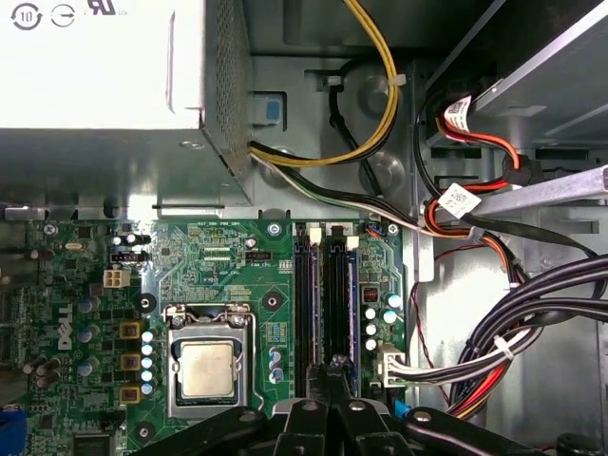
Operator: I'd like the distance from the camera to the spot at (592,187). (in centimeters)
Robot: 10.5 centimeters.
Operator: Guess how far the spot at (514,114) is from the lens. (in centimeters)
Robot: 18.4 centimeters.
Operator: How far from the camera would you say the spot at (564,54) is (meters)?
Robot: 0.128 meters.
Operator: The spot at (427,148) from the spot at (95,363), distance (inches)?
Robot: 9.5 inches.
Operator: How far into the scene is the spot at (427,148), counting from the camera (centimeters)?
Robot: 24.2 centimeters.
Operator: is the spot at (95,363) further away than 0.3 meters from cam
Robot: Nope.
